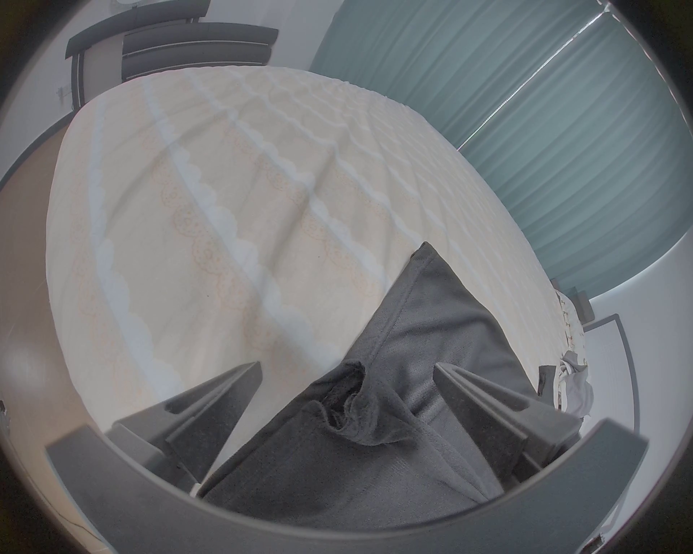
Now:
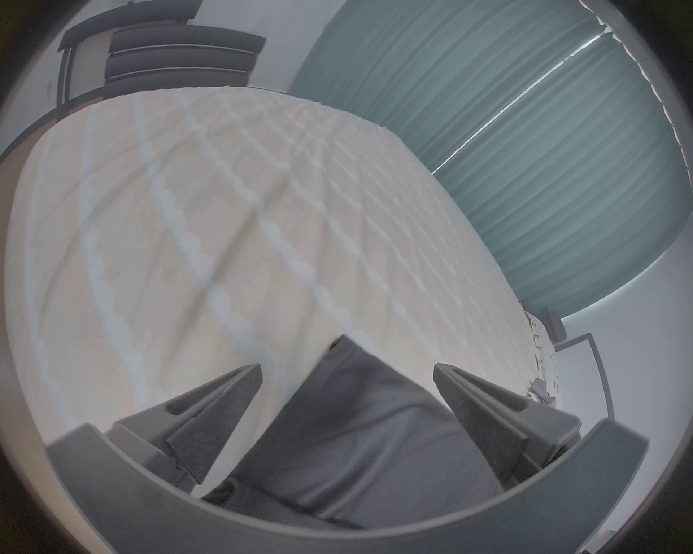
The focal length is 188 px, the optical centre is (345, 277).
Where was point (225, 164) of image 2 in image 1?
[292, 121]
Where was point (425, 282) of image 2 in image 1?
[469, 232]
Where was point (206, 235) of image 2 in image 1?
[296, 163]
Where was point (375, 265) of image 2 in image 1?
[429, 209]
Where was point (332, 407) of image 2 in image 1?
[419, 308]
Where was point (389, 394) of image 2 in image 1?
[460, 308]
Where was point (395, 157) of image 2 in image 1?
[424, 132]
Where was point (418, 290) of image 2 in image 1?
[465, 237]
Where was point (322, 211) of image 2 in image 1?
[380, 162]
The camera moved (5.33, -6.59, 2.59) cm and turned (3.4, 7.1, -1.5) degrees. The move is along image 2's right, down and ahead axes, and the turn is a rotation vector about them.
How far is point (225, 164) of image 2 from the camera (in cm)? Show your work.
In image 1: (292, 121)
Lens distortion: too large to triangulate
Depth ~ 18.1 cm
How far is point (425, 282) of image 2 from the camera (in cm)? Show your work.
In image 1: (469, 232)
Lens distortion: too large to triangulate
Depth ~ 30.4 cm
